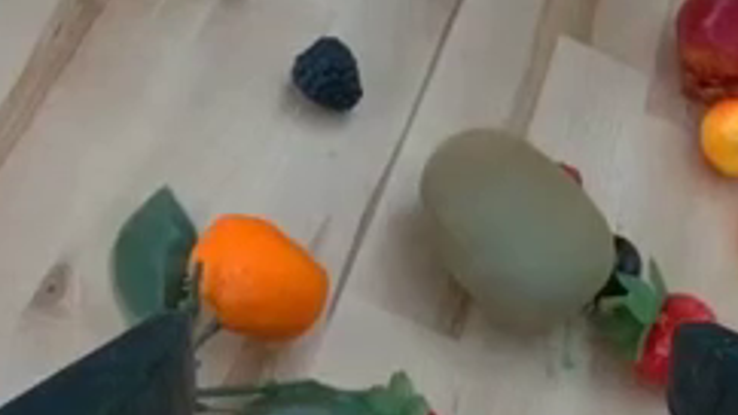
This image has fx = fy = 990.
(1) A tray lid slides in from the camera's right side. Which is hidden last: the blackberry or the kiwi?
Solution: the blackberry
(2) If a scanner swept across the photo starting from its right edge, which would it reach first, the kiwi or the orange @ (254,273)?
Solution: the kiwi
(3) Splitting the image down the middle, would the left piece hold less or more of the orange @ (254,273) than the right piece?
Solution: more
